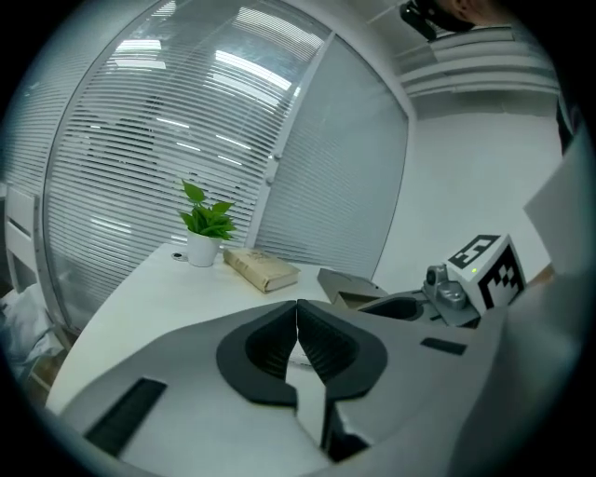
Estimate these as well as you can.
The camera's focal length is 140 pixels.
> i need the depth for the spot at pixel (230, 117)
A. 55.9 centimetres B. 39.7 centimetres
B.
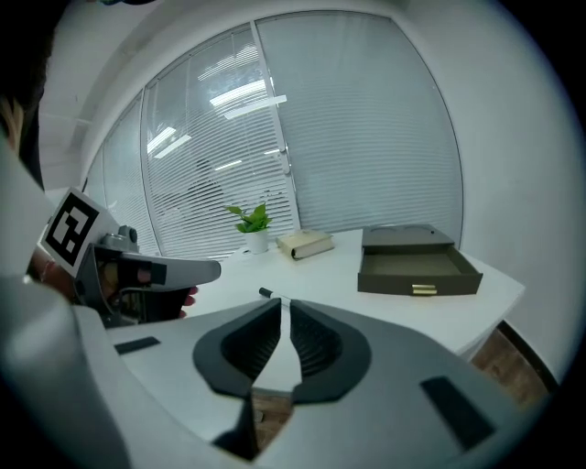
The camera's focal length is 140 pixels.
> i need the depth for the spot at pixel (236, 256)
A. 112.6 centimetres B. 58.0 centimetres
B.
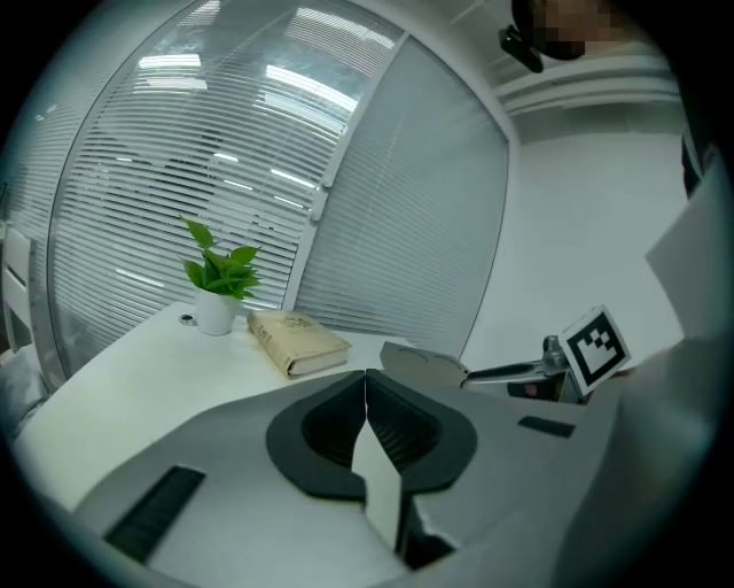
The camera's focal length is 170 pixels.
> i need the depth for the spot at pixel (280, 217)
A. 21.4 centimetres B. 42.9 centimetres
B.
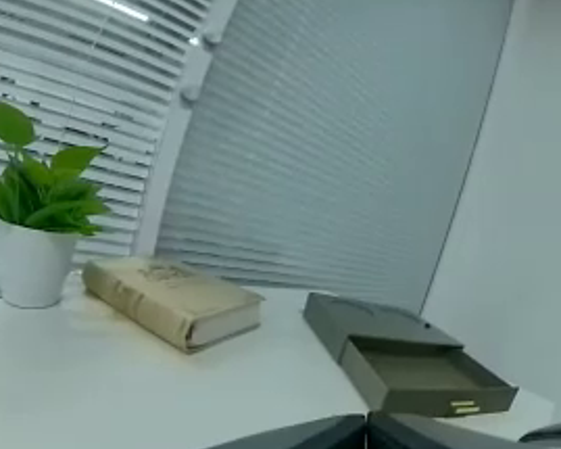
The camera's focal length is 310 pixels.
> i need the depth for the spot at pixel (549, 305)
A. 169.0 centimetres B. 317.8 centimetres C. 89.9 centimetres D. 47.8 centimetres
C.
